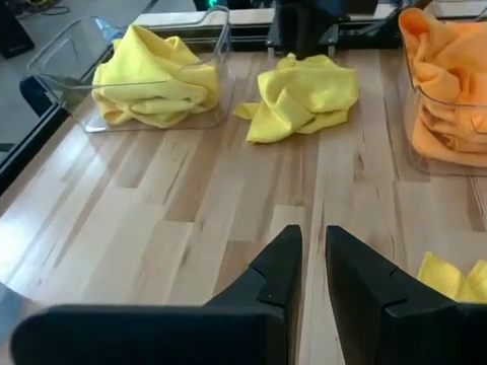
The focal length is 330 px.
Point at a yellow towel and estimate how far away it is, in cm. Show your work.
Position in the image: (309, 87)
Opposite edges: (237, 108), (356, 81)
Size in the image = √((356 − 237)² + (108 − 81)²) = 122 px
Physical size ≈ 17.7 cm
Depth = focal length × physical size ÷ size in the image = 330 × 17.7 ÷ 122 = 47.9 cm
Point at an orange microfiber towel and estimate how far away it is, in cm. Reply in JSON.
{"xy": [472, 65], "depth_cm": 37.4}
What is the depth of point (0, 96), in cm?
226.0
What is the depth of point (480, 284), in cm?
27.9
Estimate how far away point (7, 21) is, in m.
2.586
